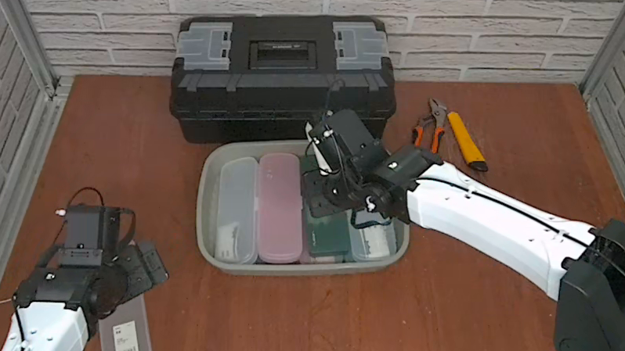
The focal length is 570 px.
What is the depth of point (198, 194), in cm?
97.7
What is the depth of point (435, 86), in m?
1.25
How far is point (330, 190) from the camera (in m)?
0.77
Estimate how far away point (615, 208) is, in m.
1.04
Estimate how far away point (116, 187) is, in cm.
109.0
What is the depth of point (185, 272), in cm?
95.6
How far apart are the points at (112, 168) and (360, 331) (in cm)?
55.9
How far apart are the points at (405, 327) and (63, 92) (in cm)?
85.3
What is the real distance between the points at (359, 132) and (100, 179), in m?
0.60
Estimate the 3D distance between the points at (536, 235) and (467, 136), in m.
0.63
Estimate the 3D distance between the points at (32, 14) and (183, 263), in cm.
59.6
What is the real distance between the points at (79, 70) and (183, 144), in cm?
32.8
